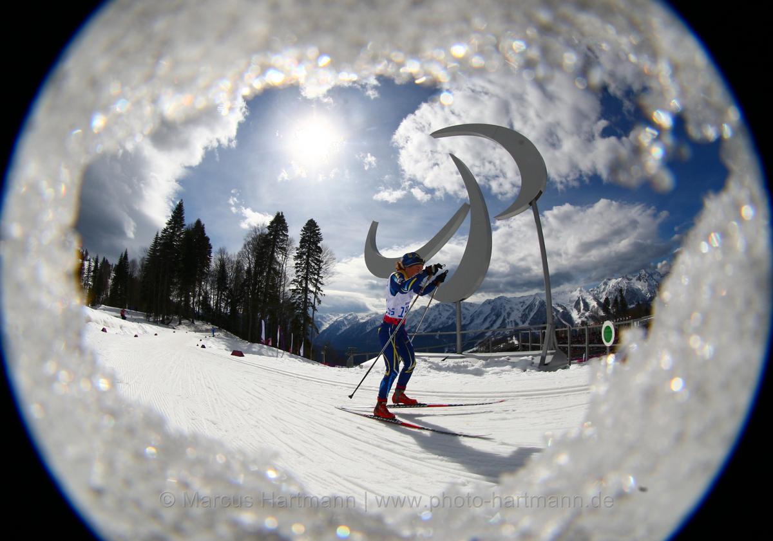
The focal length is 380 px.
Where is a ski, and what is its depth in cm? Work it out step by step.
Position in the image: (412, 424)
Endpoints: (336, 408), (484, 437)
Size in pixels = sqrt((484 - 336)^2 + (437 - 408)^2) = 151 px
Real size ≈ 173.6 cm
Distance from the camera = focal length * real size / size in pixels = 380 * 173.6 / 151 = 436.9 cm
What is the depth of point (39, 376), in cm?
234.7
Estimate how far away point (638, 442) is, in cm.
230.9
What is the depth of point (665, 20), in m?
2.506
